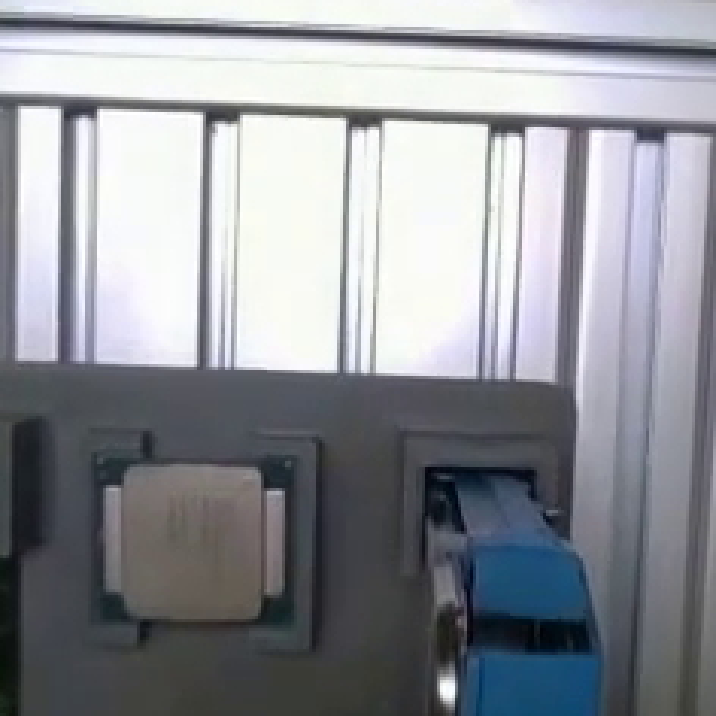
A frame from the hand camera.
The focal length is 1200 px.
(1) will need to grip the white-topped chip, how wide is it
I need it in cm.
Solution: Approximately 3.9 centimeters
